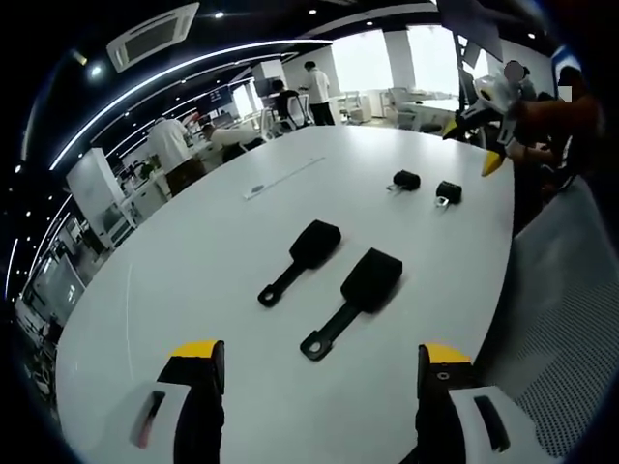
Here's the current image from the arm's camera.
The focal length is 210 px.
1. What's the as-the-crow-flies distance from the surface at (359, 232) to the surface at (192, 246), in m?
It comes to 0.376 m.
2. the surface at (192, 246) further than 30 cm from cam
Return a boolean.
true
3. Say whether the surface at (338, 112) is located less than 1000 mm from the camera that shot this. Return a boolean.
false
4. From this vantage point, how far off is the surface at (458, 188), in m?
Somewhere near 0.334 m.
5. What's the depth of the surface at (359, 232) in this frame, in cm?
33.6 cm or so.
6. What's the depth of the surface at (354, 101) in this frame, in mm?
Looks like 3660 mm.
